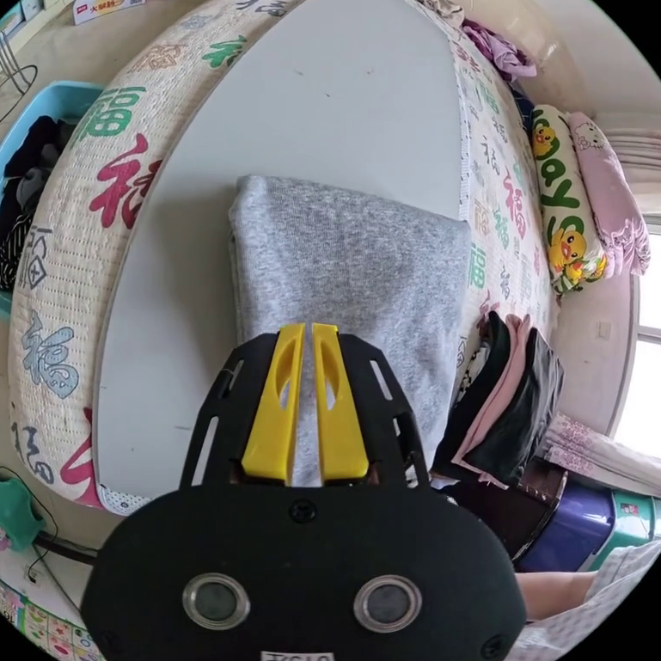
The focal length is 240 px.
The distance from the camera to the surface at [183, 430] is 21.5 cm.
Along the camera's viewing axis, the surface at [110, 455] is 17.1 cm out.
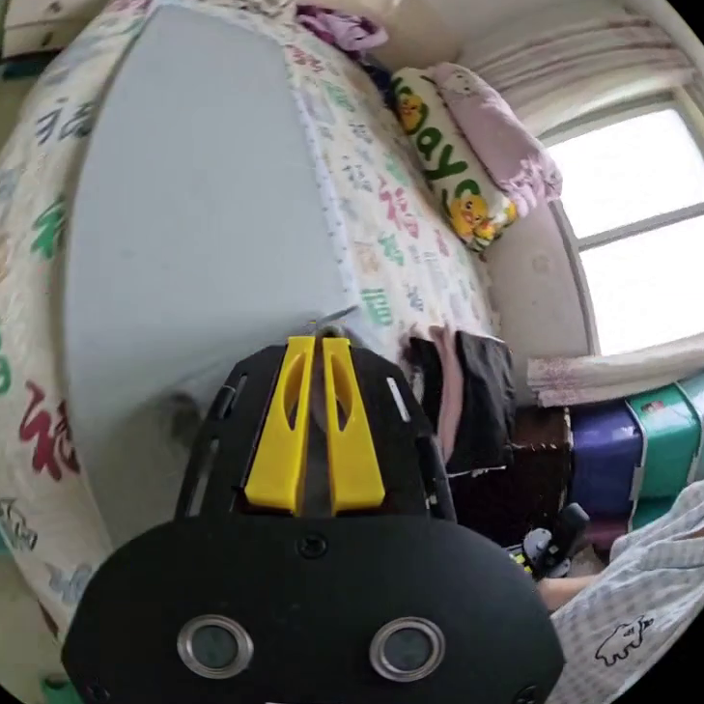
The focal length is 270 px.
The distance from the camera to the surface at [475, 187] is 99.2 cm.
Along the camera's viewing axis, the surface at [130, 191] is 24.8 cm out.
